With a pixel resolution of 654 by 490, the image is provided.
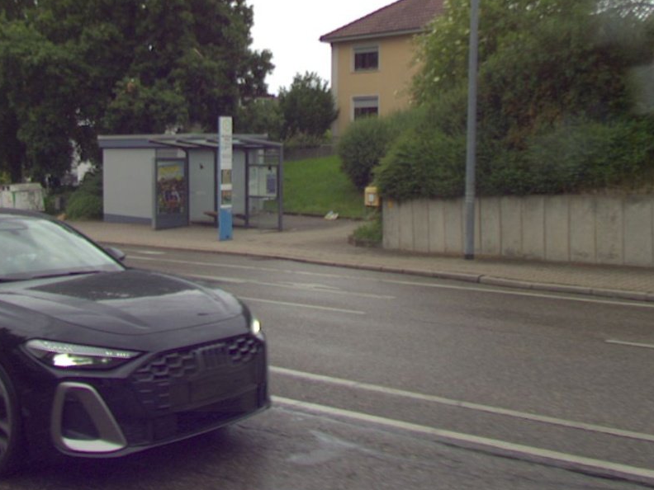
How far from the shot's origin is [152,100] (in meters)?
34.2

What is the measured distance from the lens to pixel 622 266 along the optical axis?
15543 mm

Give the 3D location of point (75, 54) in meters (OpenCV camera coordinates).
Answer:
(-11.52, -8.51, 36.25)

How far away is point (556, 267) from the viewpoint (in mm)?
16364

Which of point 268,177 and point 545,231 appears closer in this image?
point 545,231

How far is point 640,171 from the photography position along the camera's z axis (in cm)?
1539

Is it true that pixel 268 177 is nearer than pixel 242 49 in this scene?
Yes

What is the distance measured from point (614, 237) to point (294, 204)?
17695 millimetres

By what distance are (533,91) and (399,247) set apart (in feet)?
15.7

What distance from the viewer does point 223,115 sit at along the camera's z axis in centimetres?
3589

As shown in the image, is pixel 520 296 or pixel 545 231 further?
pixel 545 231

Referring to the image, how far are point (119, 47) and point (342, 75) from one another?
54.8ft

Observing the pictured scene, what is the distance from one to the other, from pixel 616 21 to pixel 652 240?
3.70 metres

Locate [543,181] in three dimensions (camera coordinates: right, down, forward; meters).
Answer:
(4.04, -1.20, 16.43)

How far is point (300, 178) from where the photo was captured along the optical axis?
37.9 metres

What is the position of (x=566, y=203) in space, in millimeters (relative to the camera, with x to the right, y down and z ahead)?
(4377, -776, 16183)

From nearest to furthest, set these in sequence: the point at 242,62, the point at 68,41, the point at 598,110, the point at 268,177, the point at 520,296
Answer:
the point at 520,296 < the point at 598,110 < the point at 268,177 < the point at 242,62 < the point at 68,41

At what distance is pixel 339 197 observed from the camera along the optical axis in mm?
31302

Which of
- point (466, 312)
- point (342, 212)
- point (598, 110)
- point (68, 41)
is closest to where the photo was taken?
point (466, 312)

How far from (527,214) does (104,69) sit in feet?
81.4

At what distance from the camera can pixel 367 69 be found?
1871 inches

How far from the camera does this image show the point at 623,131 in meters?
15.8

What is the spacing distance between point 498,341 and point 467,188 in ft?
27.8
